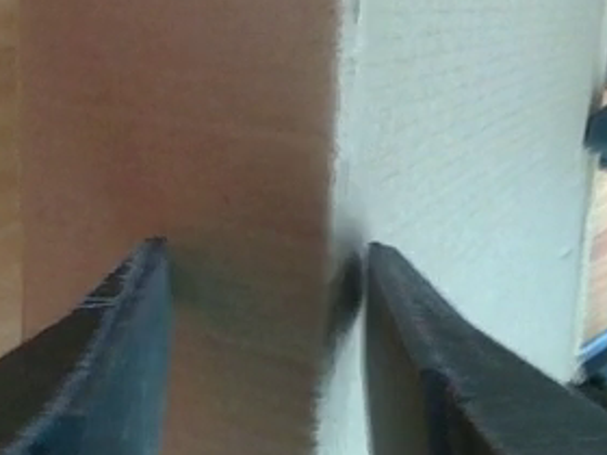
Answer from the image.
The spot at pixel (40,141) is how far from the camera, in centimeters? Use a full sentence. The range from the camera to the spot at pixel (40,141) is 15.4 cm.
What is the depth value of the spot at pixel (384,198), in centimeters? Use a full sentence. The distance between the lens and the spot at pixel (384,198) is 15.2 cm.
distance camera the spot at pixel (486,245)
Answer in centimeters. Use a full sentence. Seen from the camera, the spot at pixel (486,245) lies at a depth of 23.1 cm.
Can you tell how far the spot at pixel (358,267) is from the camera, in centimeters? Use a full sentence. In camera coordinates, the spot at pixel (358,267) has a depth of 14.2 cm.
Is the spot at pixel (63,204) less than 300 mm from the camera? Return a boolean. True
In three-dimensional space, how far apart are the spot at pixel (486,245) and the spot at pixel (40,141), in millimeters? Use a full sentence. The distance separating the spot at pixel (486,245) and the spot at pixel (40,141) is roughly 118 mm.
